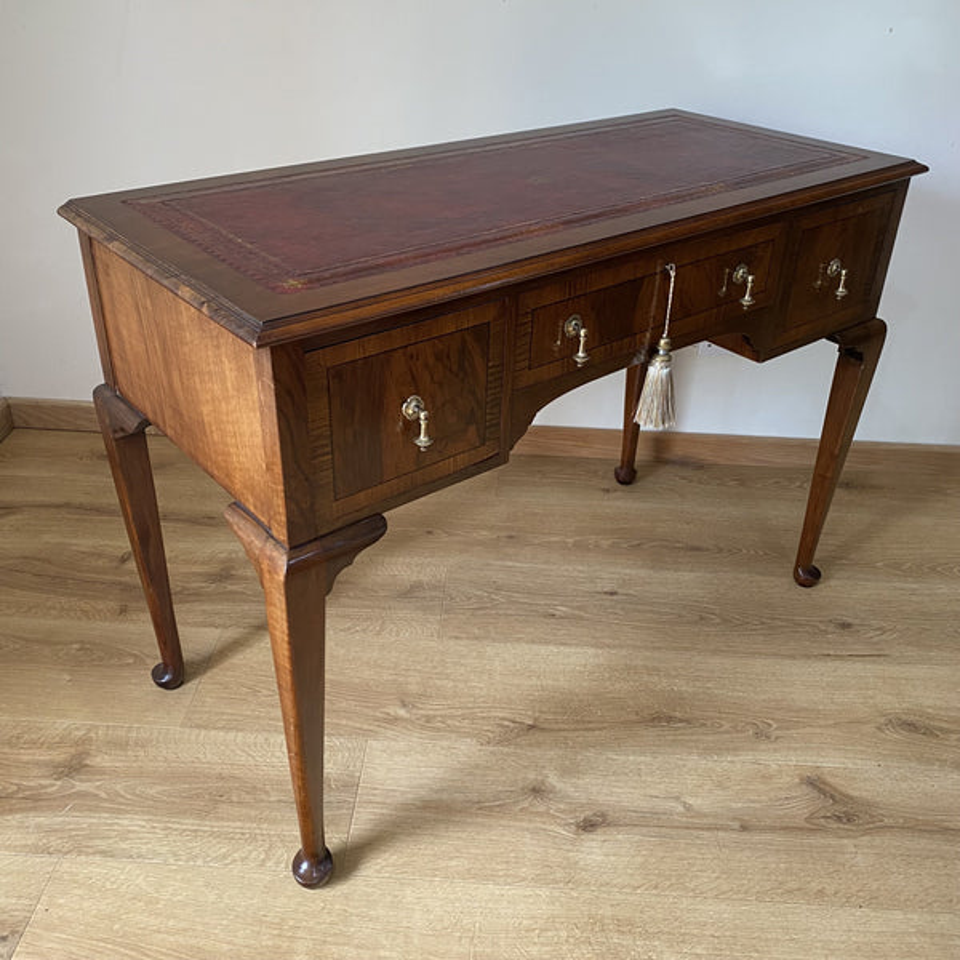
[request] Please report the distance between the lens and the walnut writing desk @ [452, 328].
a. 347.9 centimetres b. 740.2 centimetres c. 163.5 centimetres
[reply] c.
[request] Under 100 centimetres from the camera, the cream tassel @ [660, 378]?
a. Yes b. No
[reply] b.
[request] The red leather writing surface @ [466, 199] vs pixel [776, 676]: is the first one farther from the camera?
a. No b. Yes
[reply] a.
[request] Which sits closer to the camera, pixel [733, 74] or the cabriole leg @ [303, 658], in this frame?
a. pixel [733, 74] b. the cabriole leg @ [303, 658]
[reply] b.
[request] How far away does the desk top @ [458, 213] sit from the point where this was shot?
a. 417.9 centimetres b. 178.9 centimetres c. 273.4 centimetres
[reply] b.
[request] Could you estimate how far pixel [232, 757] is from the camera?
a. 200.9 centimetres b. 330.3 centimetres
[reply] a.
